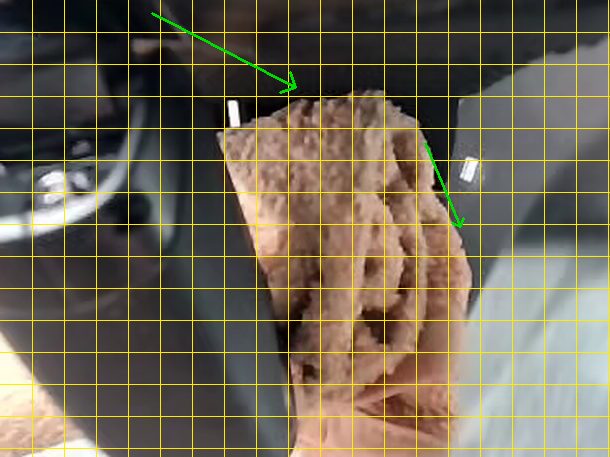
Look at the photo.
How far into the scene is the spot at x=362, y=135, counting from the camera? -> about 78mm
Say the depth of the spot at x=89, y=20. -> about 55mm
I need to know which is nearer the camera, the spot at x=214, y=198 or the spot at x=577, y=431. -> the spot at x=214, y=198
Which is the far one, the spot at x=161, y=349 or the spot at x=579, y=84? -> the spot at x=579, y=84
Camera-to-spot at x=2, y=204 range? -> about 55mm
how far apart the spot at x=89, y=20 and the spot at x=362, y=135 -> about 41mm
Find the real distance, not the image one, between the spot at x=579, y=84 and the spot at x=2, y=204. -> about 141mm
